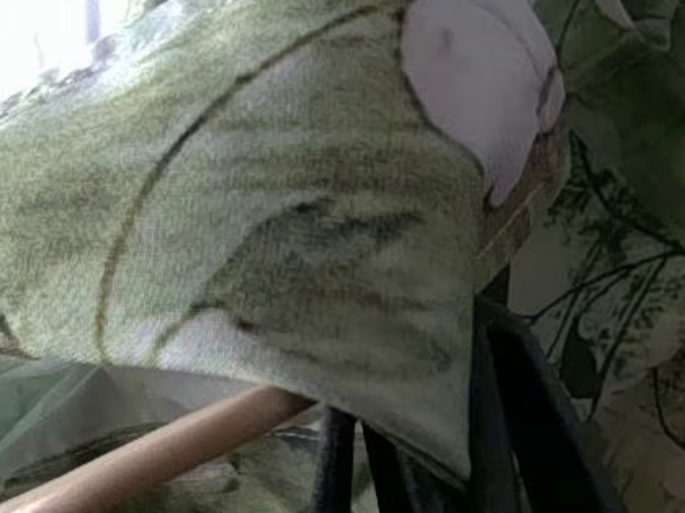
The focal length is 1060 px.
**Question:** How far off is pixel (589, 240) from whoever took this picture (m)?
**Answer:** roughly 0.31 m

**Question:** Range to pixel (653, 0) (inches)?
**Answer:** roughly 11 in

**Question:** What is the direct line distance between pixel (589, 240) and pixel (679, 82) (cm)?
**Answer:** roughly 5 cm

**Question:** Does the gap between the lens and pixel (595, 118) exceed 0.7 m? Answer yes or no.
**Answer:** no

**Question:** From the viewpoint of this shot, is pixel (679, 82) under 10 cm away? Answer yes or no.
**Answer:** no

